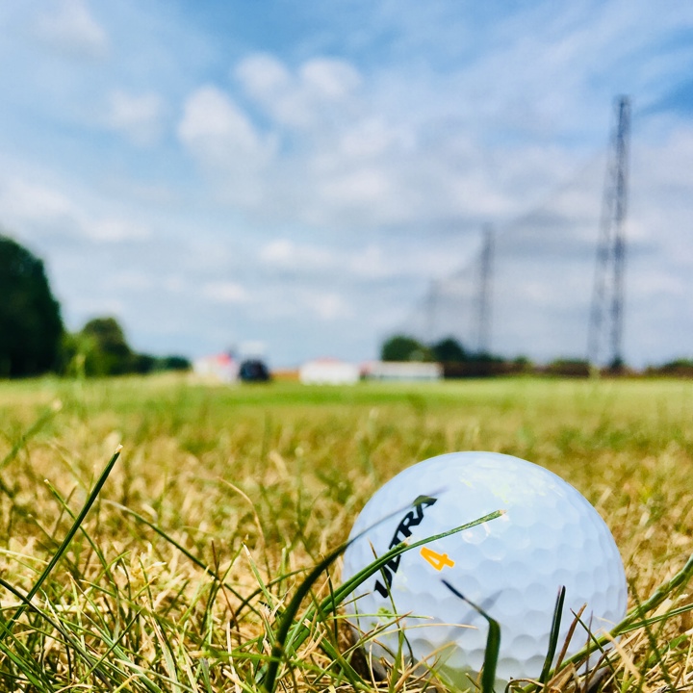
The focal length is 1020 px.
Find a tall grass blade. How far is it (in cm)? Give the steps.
Position in the image: (553, 635)
Opposite edges: (543, 684), (563, 585)
Apparent span = √((563 - 543)² + (684 - 585)²) = 101 px
Real span ≈ 1.3 cm
Distance from the camera = focal length × real span / apparent span = 1020 × 1.3 / 101 = 13.1 cm
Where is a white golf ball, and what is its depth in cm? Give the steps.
Position in the image: (481, 566)
Opposite edges: (343, 572), (620, 560)
Apparent span = √((620 - 343)² + (572 - 560)²) = 277 px
Real span ≈ 4.3 cm
Distance from the camera = focal length × real span / apparent span = 1020 × 4.3 / 277 = 15.8 cm
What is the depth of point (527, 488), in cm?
16.7
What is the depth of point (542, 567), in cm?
15.6
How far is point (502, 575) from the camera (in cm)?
15.5
